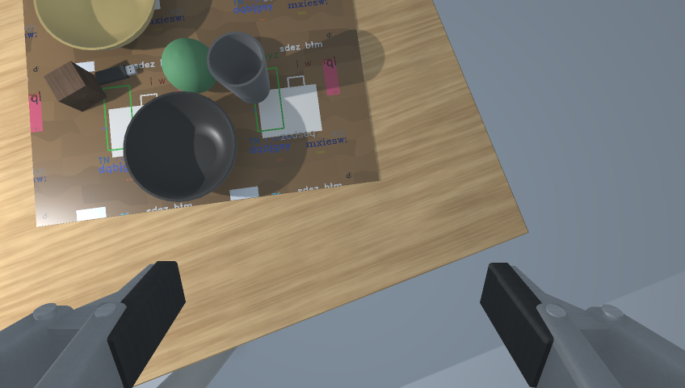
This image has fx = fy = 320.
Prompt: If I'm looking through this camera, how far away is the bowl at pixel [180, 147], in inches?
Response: About 16.9 in.

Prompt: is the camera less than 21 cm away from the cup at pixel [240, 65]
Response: No.

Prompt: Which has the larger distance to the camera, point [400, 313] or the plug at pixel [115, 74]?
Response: The farther one is point [400, 313].

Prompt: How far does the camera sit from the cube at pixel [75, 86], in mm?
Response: Roughly 398 mm from the viewpoint.

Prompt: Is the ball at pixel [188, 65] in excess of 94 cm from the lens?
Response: No.

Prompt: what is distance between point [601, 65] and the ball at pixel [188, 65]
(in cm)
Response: Close to 151.8 cm.

